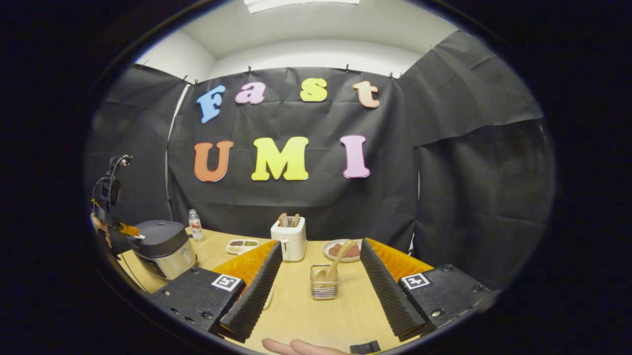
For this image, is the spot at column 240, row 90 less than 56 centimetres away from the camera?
no
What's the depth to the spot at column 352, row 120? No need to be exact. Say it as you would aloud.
one hundred centimetres
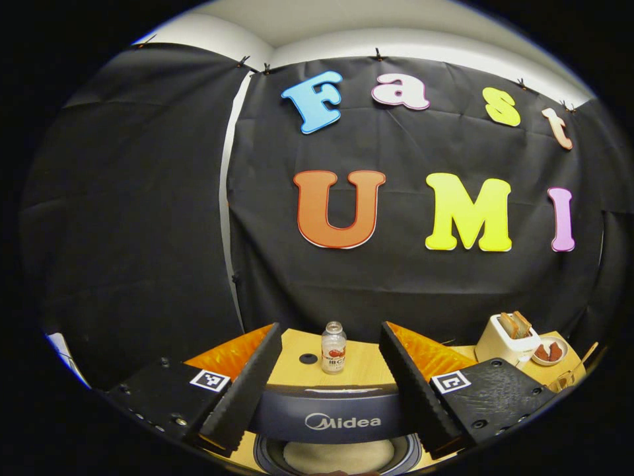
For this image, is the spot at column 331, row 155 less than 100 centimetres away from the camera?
yes
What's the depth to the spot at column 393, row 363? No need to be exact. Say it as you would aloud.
ten centimetres
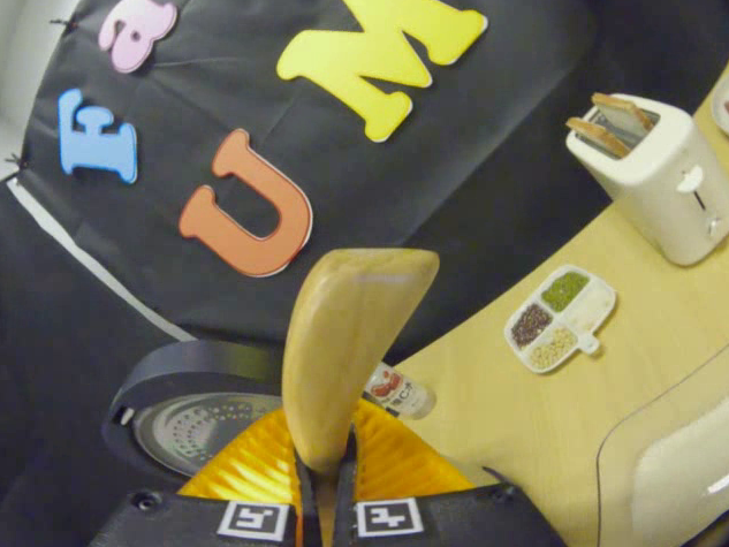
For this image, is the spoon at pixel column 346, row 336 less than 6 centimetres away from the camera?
no
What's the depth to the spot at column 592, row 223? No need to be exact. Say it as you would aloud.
fifty-six centimetres
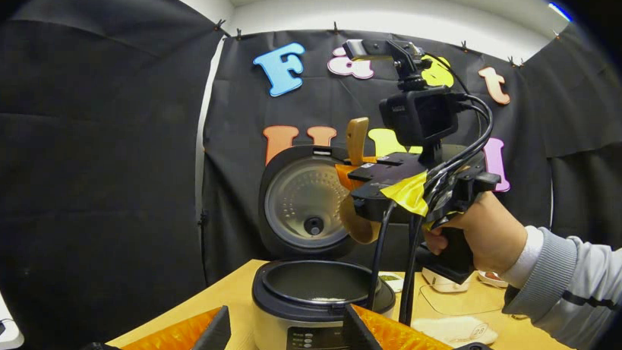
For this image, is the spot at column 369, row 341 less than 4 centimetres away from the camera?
no
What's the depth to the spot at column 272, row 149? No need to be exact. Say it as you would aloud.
ninety-eight centimetres
